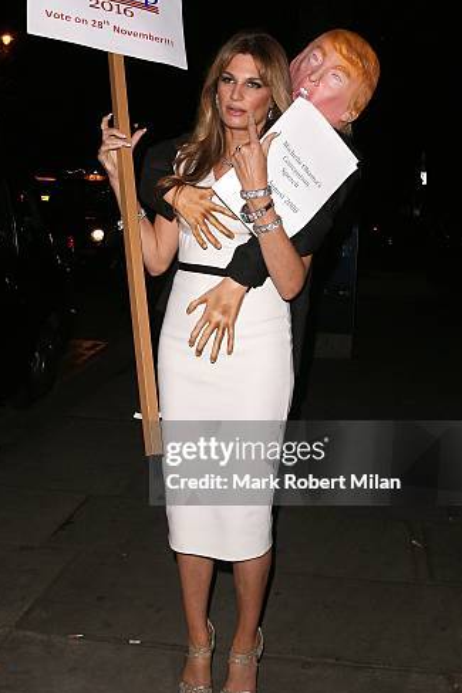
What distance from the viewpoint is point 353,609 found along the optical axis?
3.44 m

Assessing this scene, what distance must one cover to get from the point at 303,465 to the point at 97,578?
193 centimetres

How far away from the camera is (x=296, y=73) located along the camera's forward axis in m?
2.51

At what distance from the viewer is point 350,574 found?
149 inches

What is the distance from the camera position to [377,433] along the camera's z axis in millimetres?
6019

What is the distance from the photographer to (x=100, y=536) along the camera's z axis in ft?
13.4

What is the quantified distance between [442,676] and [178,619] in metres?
1.02

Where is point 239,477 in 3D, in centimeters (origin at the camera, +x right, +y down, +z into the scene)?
(3, 42, 260)

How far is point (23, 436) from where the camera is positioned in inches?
228

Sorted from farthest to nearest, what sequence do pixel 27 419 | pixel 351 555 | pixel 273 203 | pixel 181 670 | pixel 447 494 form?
pixel 27 419 > pixel 447 494 > pixel 351 555 > pixel 181 670 > pixel 273 203

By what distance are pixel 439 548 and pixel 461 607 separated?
613 mm

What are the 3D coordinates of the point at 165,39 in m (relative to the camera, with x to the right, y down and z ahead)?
(-0.22, -1.03, 2.71)

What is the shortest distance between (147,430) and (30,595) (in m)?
1.21

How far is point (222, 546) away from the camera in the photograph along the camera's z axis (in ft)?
8.52

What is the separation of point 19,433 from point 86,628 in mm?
2872

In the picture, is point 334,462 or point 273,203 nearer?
point 273,203

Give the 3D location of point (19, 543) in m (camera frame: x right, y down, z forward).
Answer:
(-1.02, 0.95, 3.97)

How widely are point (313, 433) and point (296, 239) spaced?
377 cm

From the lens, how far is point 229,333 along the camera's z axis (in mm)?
2457

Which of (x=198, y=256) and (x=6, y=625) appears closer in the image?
(x=198, y=256)

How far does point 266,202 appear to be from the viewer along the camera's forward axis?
2275 millimetres

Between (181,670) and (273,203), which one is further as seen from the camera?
(181,670)

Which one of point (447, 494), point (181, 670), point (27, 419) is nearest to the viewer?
point (181, 670)
